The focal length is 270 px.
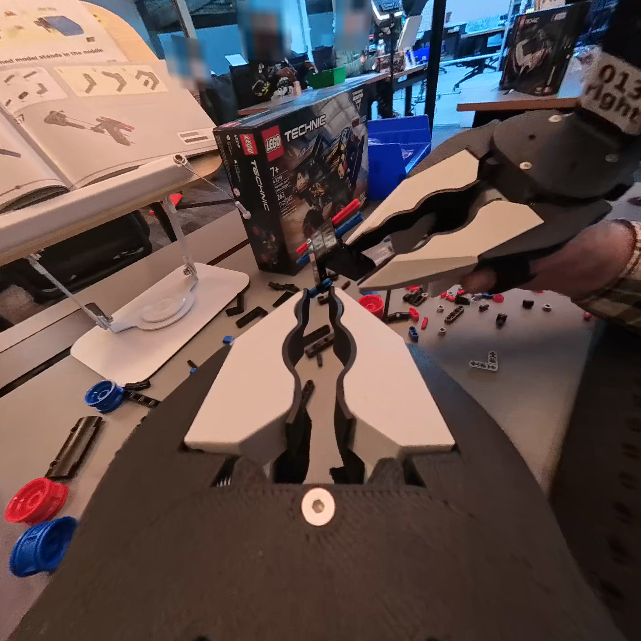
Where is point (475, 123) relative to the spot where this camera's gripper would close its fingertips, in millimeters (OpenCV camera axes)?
(827, -1037, 1284)

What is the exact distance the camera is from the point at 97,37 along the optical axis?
300 mm

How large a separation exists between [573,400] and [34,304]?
2.716m

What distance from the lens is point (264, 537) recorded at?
45 millimetres

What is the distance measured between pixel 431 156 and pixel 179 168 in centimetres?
26.2

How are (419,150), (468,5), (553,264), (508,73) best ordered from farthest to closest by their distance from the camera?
(468,5) → (508,73) → (419,150) → (553,264)

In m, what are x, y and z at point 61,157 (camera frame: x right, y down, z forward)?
(-0.240, -0.151, 0.249)

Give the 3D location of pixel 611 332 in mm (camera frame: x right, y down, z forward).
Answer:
(258, 10, 238)

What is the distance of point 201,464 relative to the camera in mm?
59

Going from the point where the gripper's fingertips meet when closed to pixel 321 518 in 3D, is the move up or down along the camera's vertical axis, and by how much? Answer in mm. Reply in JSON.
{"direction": "down", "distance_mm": 53}

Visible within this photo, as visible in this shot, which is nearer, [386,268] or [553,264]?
[386,268]

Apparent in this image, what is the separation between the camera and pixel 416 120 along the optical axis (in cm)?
59.5

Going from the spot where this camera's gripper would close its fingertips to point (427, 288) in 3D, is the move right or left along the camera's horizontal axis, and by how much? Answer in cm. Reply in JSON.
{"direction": "right", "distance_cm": 7.4}

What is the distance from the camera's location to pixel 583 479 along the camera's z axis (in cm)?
16.9

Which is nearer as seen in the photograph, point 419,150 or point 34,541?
point 34,541

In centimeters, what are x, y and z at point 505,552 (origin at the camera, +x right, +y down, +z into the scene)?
(3.0, 3.8, 4.4)

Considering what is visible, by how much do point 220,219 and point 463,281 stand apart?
0.600 meters

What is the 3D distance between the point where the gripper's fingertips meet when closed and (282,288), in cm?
24.6

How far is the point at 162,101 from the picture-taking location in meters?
0.312

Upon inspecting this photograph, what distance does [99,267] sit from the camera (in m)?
1.218

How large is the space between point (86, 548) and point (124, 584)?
13 millimetres

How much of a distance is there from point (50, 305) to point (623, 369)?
9.051 feet

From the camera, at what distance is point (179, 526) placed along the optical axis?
0.153 feet

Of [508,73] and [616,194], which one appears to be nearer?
[616,194]

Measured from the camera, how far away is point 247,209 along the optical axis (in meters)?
0.363

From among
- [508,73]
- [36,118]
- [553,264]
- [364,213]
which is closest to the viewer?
[553,264]

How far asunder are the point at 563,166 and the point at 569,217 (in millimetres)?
32
